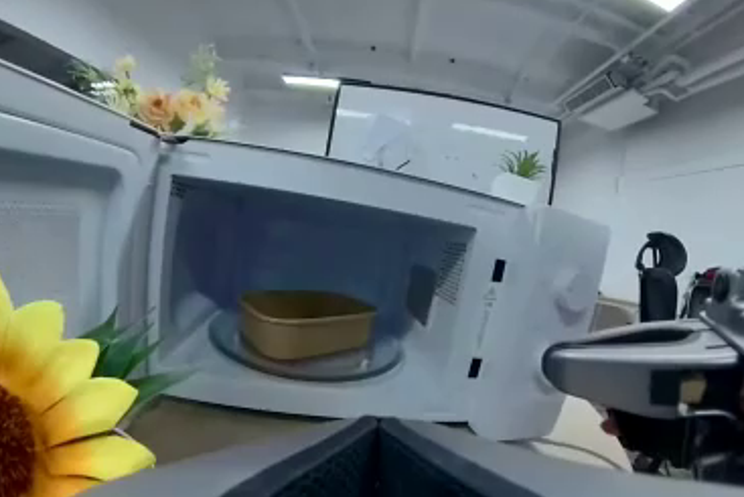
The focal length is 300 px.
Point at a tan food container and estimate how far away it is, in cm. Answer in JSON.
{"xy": [307, 325], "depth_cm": 31.9}
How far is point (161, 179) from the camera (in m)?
0.221
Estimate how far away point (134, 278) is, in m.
0.214
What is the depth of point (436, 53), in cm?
344.2
